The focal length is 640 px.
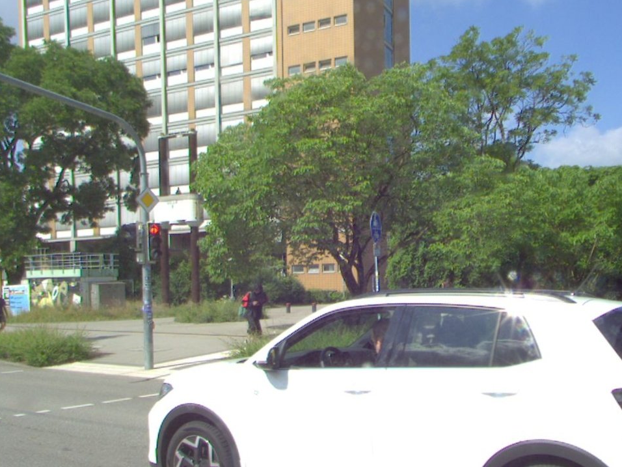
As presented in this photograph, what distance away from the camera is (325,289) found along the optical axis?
5092 centimetres

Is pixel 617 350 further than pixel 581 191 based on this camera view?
No

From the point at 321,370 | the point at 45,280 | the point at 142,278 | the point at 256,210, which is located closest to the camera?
the point at 321,370

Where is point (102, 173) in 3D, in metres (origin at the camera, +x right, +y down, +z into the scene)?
(-14.36, -3.89, 45.90)

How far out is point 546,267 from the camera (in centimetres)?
2073

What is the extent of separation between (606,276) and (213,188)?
51.2 ft

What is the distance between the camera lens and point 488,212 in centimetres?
1738

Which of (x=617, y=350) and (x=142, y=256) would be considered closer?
(x=617, y=350)

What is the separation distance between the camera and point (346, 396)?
12.8 feet

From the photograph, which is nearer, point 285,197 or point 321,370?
point 321,370

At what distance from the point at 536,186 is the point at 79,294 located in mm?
26020

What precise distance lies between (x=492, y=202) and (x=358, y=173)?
15.2 feet

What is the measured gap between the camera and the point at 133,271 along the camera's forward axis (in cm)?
4633

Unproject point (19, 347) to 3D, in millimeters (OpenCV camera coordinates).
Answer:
(-7471, 2835, 16698)

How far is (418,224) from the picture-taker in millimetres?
23613

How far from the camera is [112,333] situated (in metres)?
24.5

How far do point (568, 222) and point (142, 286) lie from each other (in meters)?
32.3

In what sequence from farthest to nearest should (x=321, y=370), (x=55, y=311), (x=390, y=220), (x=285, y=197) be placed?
(x=55, y=311), (x=390, y=220), (x=285, y=197), (x=321, y=370)

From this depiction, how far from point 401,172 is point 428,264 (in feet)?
27.2

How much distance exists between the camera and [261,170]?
16.7 meters

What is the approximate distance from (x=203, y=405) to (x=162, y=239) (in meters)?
10.3

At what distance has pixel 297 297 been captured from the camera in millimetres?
47075

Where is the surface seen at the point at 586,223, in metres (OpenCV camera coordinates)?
(9.38, -0.32, 21.40)
